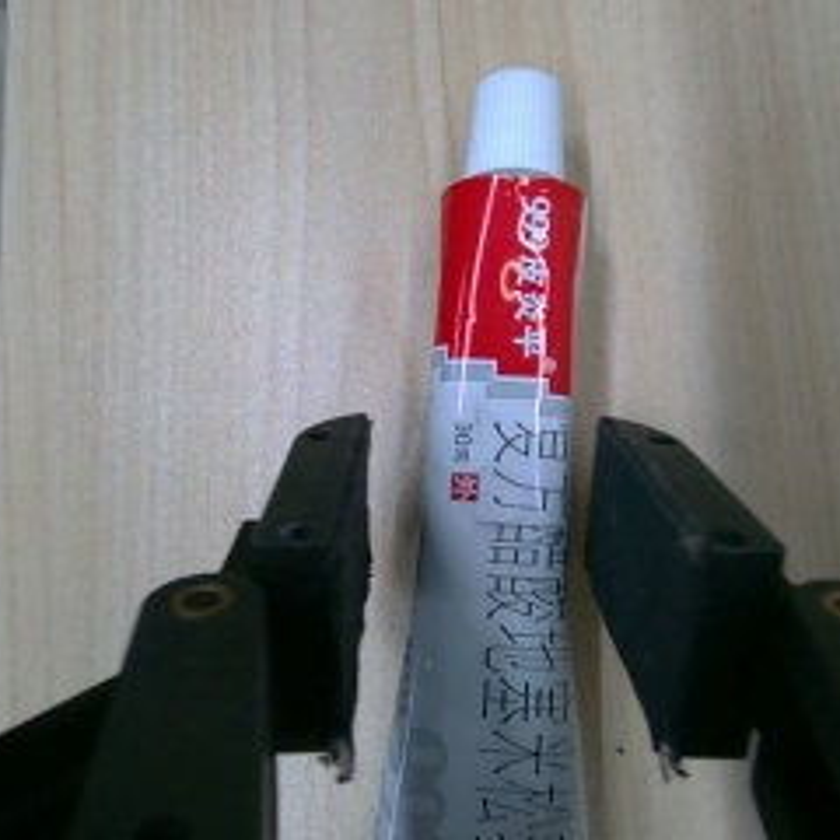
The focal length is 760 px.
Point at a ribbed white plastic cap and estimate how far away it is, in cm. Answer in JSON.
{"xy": [516, 106], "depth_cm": 11.3}
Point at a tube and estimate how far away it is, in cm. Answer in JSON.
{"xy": [484, 757], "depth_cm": 10.1}
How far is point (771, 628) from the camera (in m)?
0.068
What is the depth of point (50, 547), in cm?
13.0
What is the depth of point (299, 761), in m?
0.104
